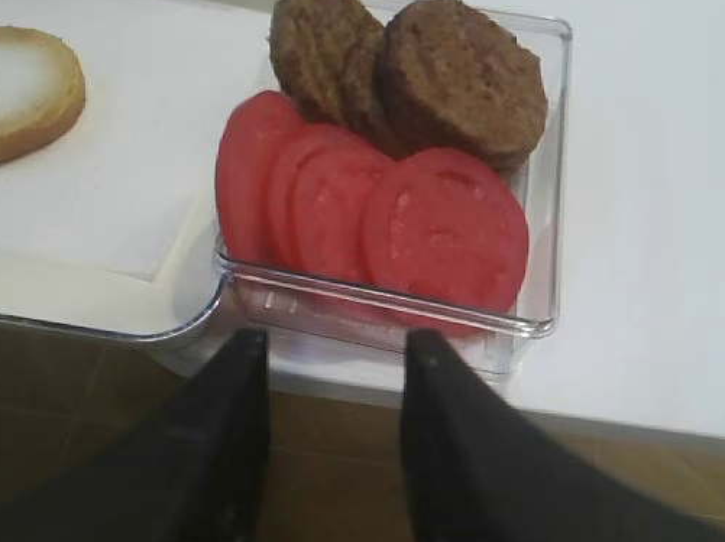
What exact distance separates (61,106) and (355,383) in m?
0.207

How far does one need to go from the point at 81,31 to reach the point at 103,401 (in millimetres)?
864

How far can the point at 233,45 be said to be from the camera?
40.9cm

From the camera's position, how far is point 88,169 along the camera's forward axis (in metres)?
0.351

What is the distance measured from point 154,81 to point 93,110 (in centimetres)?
3.7

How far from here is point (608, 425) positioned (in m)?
0.295

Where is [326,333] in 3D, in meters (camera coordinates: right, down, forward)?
(-0.015, 0.026, 0.299)

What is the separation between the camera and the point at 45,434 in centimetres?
112.0

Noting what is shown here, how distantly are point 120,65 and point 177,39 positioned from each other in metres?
0.037

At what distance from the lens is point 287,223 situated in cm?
28.0

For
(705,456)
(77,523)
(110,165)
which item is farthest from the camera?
(110,165)

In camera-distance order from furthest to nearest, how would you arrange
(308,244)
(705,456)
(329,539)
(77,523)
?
(329,539)
(705,456)
(308,244)
(77,523)

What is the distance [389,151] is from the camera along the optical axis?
0.323 m

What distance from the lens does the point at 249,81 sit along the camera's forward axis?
0.394m

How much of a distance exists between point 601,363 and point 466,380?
0.228m

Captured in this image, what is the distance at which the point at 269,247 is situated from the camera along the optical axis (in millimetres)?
280

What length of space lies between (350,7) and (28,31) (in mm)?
183

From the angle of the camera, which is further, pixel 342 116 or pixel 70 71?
pixel 70 71

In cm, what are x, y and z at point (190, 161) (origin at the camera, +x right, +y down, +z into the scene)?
(-8.8, -5.6, 35.8)

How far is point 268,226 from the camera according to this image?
279 mm

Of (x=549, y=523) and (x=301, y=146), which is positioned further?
(x=301, y=146)

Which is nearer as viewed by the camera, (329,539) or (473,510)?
(473,510)

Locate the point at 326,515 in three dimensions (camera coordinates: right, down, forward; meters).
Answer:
(-0.056, 0.374, 1.106)
